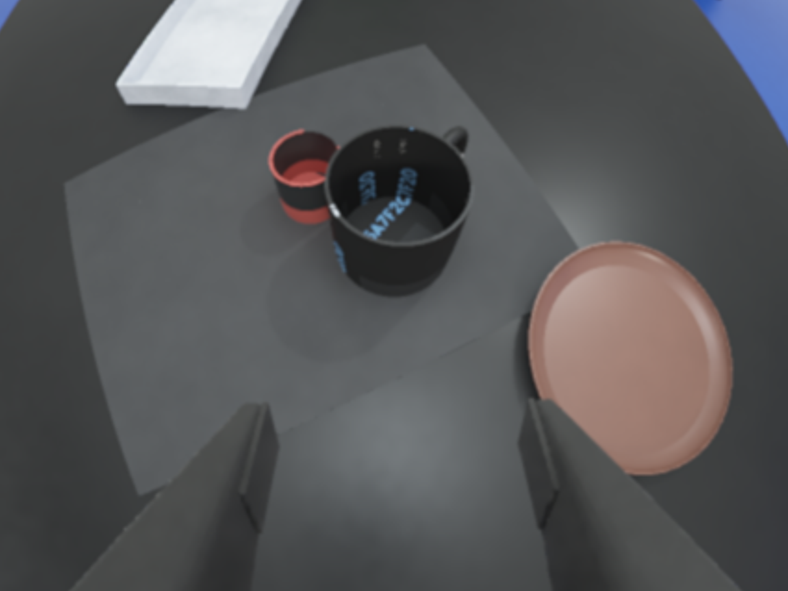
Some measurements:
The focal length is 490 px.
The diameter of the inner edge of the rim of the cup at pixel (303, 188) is 4.6 cm.
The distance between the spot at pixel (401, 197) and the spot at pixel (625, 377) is 21.4 cm.
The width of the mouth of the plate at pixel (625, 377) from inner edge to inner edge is 17.4 cm.
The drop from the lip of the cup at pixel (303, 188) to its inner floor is 4.8 cm.
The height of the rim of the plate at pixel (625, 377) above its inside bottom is 1.2 cm.
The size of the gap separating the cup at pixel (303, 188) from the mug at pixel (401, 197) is 0.6 cm.
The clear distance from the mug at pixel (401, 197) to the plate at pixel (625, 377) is 6.7 cm.
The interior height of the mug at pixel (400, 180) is 7.8 cm.
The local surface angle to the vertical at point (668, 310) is 90 deg.
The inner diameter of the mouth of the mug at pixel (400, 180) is 8.4 cm.
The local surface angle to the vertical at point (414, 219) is 90 deg.
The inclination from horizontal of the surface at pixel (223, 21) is 0 deg.
